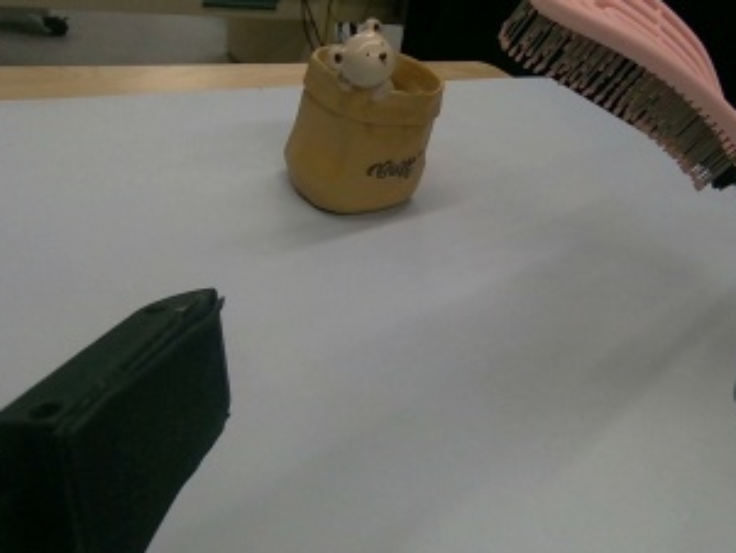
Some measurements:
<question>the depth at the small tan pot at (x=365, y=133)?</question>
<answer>It's roughly 282 millimetres from the lens.</answer>
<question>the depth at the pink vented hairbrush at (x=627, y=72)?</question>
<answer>It's roughly 190 millimetres from the lens.</answer>
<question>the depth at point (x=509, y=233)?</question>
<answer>It's roughly 343 millimetres from the lens.</answer>
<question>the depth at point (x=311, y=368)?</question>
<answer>It's roughly 225 millimetres from the lens.</answer>
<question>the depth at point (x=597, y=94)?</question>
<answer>It's roughly 203 millimetres from the lens.</answer>
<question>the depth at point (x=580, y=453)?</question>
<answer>It's roughly 216 millimetres from the lens.</answer>
